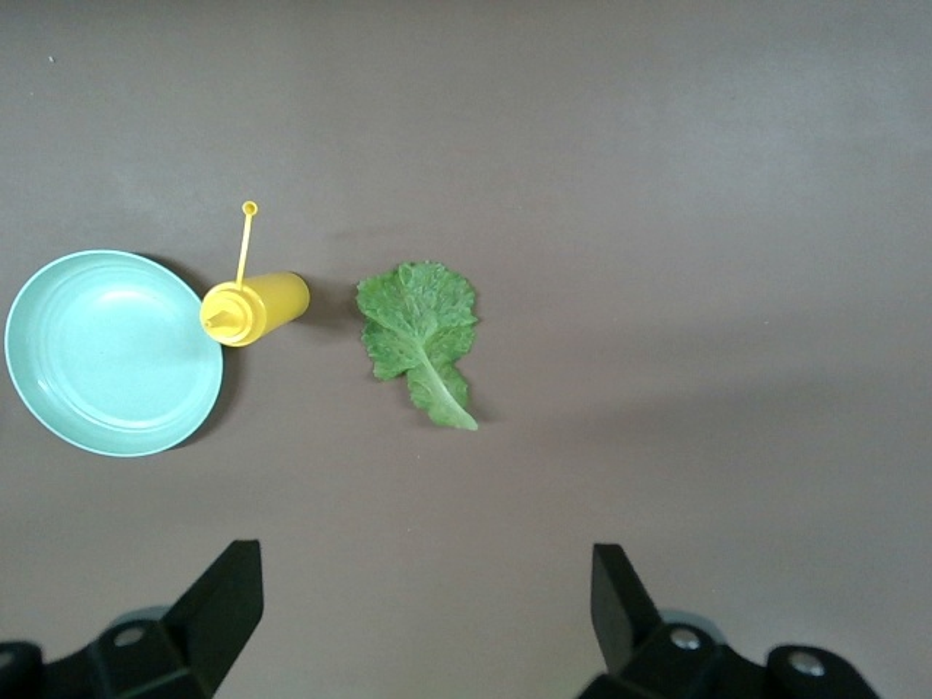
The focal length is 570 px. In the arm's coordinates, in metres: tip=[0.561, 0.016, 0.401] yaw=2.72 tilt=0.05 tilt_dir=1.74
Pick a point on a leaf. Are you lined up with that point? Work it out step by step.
Leaf: pixel (415, 306)
Going straight down, the gripper lands at: (444, 351)
Offset right in the picture: about -0.025 m
Offset up in the picture: about 0.044 m
Picture right, in the arm's axes = (cos(yaw), sin(yaw)) = (cos(2.72), sin(2.72)) = (-0.912, 0.409)
Picture up, in the arm's axes = (-sin(yaw), cos(yaw)) = (-0.409, -0.912)
Move = offset right * picture right + offset up * picture up = -0.025 * (-0.912, 0.409) + 0.044 * (-0.409, -0.912) = (0.005, -0.050) m
Target = tip + move = (0.561, 0.016) + (0.005, -0.050) = (0.566, -0.034) m
Length of the move = sqrt(0.005^2 + (-0.050)^2) = 0.050 m
Lined up (within 0.02 m)? 0.050 >= 0.02, so no
